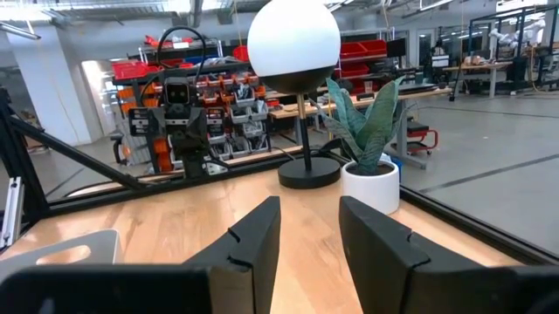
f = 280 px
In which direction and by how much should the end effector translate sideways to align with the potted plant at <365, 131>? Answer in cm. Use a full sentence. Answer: I need to move sideways to line up with the potted plant at <365, 131>, and the move is 12.2 centimeters to the right.
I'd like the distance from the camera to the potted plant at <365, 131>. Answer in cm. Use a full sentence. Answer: From the viewpoint of this photo, the potted plant at <365, 131> is 44.7 centimeters away.
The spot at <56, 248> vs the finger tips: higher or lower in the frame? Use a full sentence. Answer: In the frame, the spot at <56, 248> appears lower than the finger tips.
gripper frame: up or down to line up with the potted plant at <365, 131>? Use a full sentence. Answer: For pointing at the potted plant at <365, 131>, the required vertical shift in the gripper's own frame is down.
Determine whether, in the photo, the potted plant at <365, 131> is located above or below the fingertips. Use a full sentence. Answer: The potted plant at <365, 131> appears above the fingertips in the photo.
